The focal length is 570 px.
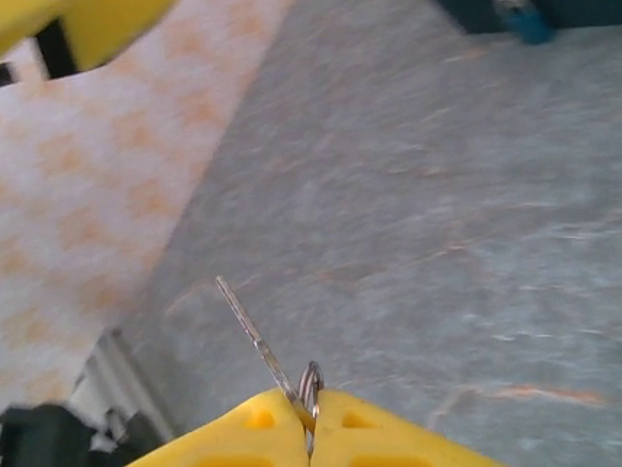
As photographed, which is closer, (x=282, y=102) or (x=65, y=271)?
(x=282, y=102)

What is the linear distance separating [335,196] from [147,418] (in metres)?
0.301

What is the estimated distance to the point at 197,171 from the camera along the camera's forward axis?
794mm

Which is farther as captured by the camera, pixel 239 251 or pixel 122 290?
pixel 122 290

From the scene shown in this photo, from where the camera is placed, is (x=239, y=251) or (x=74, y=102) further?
(x=74, y=102)

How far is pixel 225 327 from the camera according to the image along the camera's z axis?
1.778 ft

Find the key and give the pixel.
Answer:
[255, 337]

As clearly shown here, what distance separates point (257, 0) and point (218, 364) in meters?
0.521

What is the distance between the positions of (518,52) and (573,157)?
107mm

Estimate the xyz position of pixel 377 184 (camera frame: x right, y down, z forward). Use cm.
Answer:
(5.4, -3.9, 45.6)

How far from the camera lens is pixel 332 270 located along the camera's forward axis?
0.454m

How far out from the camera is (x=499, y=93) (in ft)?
1.286

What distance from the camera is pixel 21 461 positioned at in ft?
1.369

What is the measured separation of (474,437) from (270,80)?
514 mm

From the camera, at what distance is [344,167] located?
500 mm

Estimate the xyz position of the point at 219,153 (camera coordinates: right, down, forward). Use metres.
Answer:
(-0.117, -0.104, 0.726)

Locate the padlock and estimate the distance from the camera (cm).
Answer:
[521, 12], 36.2 cm

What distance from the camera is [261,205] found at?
587 mm

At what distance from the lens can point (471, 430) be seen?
30.8 centimetres
